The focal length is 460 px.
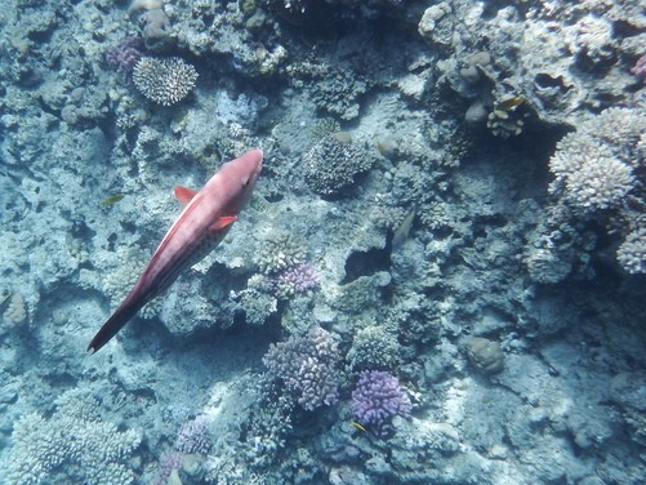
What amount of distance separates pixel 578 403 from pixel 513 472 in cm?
110

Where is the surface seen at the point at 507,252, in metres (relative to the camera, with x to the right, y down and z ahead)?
(1.98, 0.11, 5.38)

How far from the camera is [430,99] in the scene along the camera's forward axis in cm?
584

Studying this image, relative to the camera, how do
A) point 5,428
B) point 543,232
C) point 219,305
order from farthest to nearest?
point 5,428 → point 219,305 → point 543,232

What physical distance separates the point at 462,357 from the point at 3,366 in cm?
834

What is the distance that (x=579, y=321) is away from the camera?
16.9ft

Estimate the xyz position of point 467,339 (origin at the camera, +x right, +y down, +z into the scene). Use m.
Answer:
(1.64, 1.14, 5.61)

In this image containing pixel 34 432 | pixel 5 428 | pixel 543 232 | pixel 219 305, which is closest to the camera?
pixel 543 232

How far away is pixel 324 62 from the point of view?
20.4ft

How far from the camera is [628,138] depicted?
4.36m

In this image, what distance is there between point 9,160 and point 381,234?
24.1 ft

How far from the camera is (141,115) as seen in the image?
6.63 meters

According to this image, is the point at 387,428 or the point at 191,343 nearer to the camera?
the point at 387,428

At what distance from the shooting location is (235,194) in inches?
119

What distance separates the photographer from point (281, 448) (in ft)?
19.9

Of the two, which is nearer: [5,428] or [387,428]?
[387,428]

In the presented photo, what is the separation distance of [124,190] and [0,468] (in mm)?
6214

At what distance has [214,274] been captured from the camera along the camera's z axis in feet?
19.5

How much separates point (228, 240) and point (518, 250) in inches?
132

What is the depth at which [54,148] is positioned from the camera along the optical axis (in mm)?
7807

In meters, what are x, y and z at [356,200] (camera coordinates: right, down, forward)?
(0.40, -0.53, 6.08)

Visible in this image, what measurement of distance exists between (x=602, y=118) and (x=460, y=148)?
1425 millimetres

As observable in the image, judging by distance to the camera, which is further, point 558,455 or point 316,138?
point 316,138
